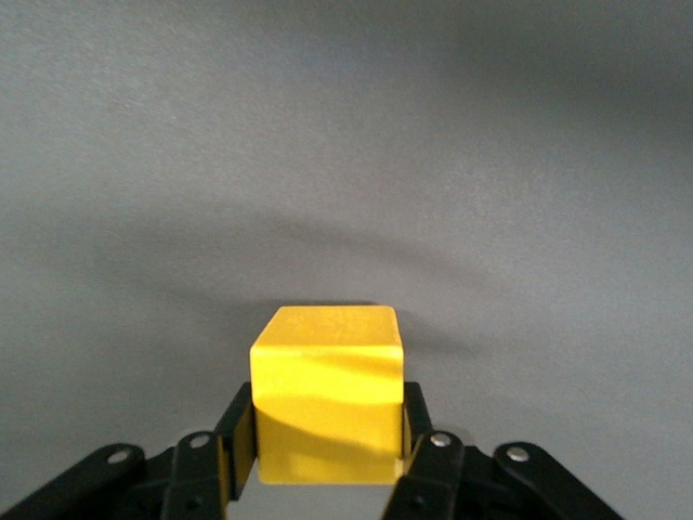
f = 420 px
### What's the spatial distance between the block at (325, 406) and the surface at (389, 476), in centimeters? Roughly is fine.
3

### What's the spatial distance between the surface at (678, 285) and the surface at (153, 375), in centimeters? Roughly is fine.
26

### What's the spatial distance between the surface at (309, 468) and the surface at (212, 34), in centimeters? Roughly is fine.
18

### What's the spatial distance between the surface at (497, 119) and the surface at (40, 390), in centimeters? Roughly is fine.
25

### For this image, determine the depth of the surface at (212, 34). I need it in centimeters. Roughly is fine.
18

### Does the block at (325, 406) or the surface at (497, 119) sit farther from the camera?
surface at (497, 119)

